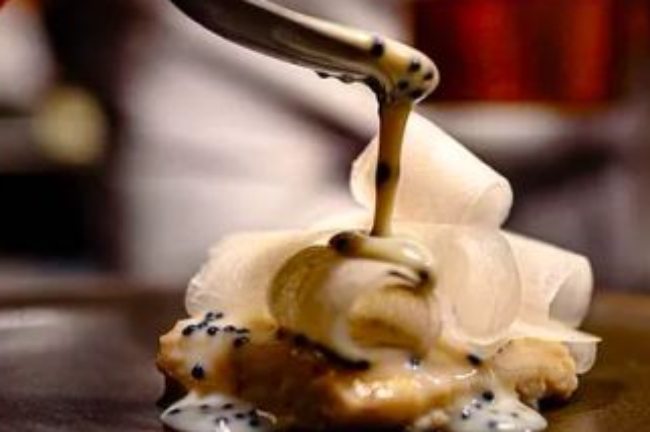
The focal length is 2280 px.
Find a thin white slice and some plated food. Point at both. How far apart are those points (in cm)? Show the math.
Thin white slice: pixel (437, 180), depth ≈ 43.7 cm
Plated food: pixel (384, 315), depth ≈ 40.5 cm
Offset in the image plane ≈ 2.7 cm
Depth offset = 43.7 - 40.5 = 3.2 cm
Straight-line distance = sqrt(offset in the image plane^2 + depth offset^2) = sqrt(2.7^2 + 3.2^2) = 4.2 cm
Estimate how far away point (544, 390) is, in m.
0.424
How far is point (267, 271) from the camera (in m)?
0.434
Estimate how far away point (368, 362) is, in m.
0.402
